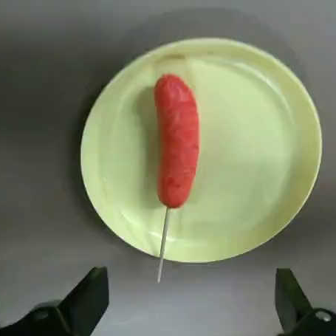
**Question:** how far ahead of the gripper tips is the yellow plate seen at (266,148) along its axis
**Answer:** 0.090 m

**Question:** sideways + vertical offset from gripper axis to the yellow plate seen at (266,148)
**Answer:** 0.055 m right; 0.067 m up

